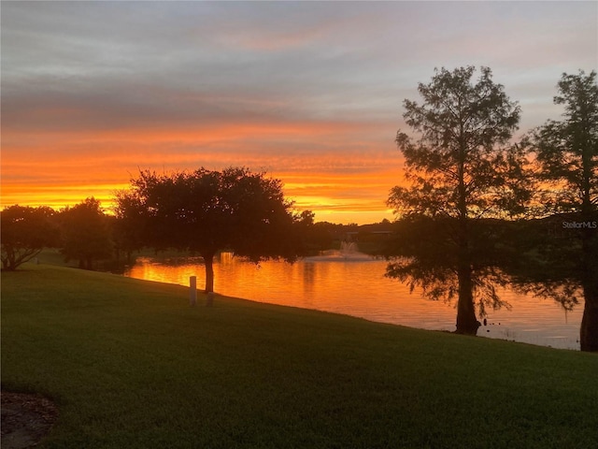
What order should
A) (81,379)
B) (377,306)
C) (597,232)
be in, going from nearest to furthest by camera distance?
(81,379)
(597,232)
(377,306)

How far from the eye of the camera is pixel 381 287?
37.8 metres

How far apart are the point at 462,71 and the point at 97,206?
2137 inches

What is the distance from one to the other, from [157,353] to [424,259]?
50.1ft

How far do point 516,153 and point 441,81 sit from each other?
4811 millimetres

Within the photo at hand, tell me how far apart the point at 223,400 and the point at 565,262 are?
59.1ft

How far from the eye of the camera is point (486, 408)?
6641 millimetres

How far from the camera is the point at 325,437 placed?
568 cm

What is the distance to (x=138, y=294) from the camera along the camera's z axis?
849 inches

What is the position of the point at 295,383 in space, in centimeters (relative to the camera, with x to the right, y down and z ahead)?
(-5, 244, 764)

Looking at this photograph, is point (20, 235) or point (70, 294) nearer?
point (70, 294)

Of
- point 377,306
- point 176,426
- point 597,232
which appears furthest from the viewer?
point 377,306

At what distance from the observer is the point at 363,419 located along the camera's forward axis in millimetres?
6191

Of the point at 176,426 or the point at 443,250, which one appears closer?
the point at 176,426

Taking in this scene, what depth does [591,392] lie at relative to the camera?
7.55m

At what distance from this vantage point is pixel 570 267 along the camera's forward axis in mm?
20125

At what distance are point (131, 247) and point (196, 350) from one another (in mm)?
17352

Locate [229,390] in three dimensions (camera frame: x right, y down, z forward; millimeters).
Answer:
(-1035, 2465, 7398)

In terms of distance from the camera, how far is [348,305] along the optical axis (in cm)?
2894

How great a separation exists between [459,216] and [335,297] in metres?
11.5

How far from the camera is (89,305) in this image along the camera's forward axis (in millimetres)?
17906

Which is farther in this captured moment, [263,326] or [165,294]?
[165,294]

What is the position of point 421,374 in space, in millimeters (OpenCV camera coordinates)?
(2048, 2500, 8297)
